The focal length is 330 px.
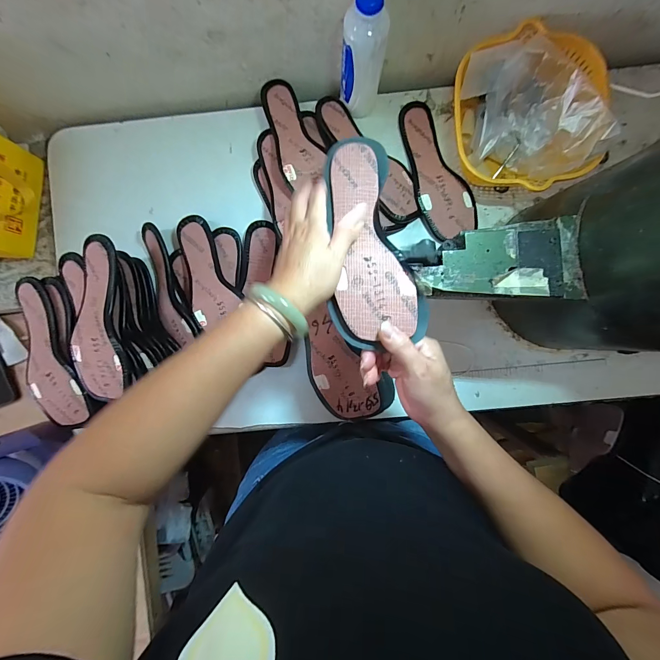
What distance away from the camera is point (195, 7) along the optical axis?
1.285ft

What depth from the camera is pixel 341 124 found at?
1.658 ft

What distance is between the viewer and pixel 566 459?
69.9cm

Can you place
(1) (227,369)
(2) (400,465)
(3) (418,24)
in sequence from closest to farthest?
(1) (227,369) → (2) (400,465) → (3) (418,24)

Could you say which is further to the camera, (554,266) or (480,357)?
(480,357)

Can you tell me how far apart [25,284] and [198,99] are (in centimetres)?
38.3

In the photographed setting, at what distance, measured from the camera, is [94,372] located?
0.444m

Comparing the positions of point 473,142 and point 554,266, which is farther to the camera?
point 473,142

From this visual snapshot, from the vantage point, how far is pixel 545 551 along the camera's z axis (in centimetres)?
29.8

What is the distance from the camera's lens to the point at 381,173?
37.7 cm

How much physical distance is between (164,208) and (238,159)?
145mm

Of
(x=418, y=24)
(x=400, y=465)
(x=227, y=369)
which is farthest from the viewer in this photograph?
(x=418, y=24)

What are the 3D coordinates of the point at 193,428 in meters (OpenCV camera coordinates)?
(-0.112, 0.080, 0.272)

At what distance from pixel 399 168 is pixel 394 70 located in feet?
0.526

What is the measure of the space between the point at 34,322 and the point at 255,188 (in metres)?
0.376

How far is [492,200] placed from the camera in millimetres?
527

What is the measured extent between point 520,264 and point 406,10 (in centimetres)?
36.5

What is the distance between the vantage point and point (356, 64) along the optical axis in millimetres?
431

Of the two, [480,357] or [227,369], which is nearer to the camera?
[227,369]

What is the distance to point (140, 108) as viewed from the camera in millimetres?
547

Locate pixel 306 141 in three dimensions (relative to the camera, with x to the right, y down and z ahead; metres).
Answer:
(-0.035, -0.277, 0.486)

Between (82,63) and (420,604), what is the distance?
73.6cm

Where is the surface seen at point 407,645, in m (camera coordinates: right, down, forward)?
(0.057, 0.232, 0.244)
